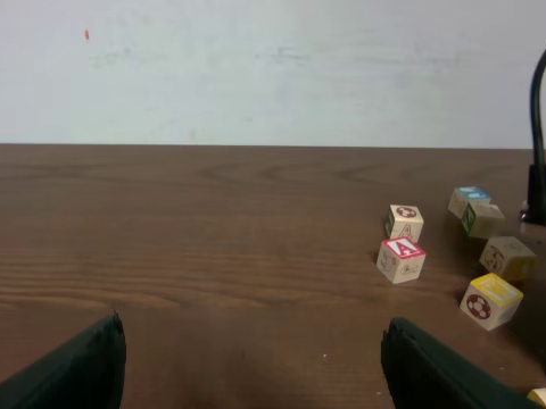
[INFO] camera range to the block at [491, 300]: 29.2 centimeters
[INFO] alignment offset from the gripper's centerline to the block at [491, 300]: 19.0 centimeters to the right, 12.4 centimeters down
